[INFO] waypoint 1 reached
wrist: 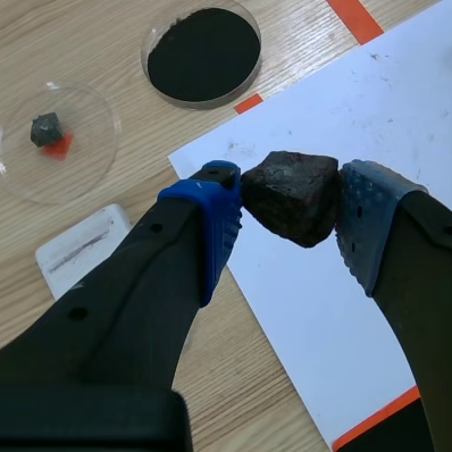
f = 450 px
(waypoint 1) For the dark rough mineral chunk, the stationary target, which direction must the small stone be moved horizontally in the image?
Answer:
right
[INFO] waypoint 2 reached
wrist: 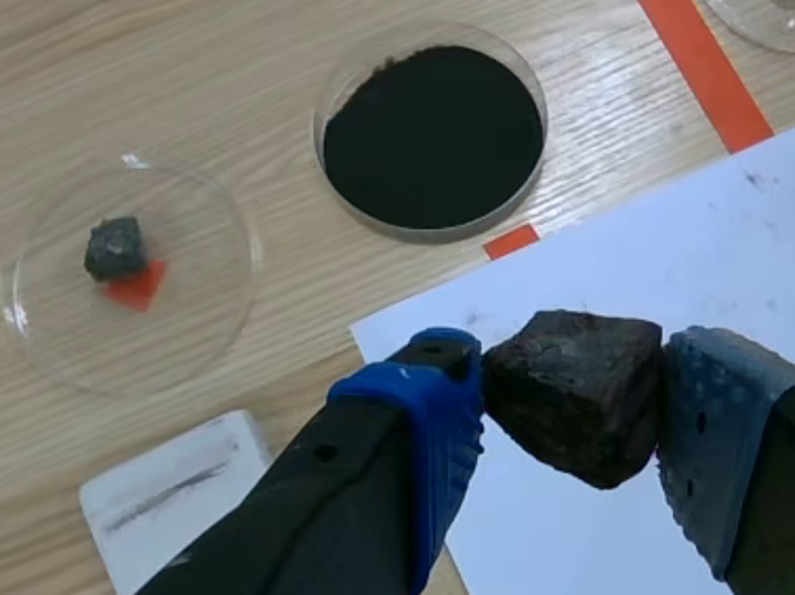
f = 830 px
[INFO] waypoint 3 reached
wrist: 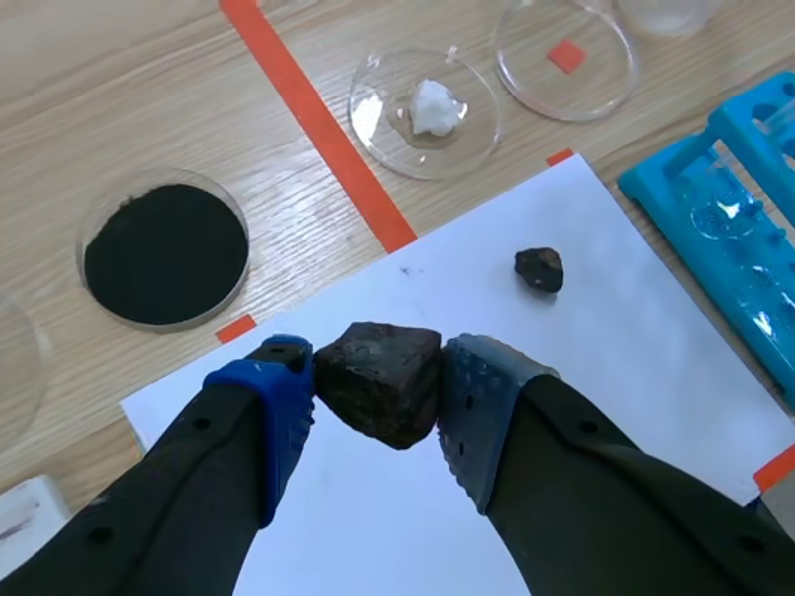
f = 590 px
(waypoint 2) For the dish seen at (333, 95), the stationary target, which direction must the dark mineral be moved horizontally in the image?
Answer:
left
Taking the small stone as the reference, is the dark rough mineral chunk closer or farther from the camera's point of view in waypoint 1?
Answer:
closer
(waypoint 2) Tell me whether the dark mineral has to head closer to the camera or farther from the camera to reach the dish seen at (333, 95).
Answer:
farther
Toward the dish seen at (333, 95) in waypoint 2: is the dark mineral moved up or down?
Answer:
up
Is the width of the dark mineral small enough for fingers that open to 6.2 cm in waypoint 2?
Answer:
yes
